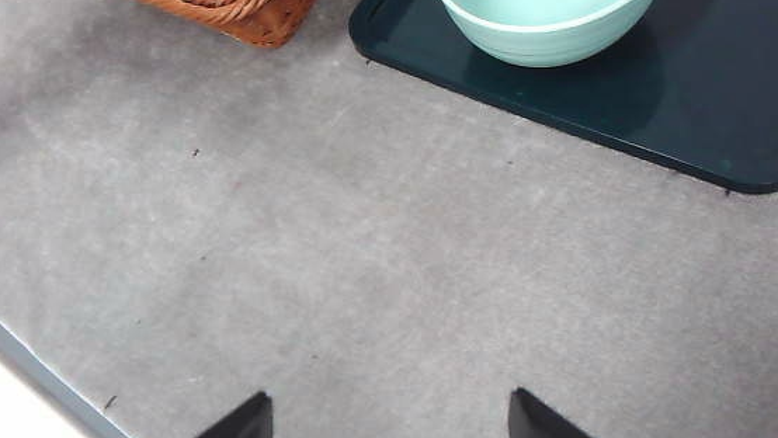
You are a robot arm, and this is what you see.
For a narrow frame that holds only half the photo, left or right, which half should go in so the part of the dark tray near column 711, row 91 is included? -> right
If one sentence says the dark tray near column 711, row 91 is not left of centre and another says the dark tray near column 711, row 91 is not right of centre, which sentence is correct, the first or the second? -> the first
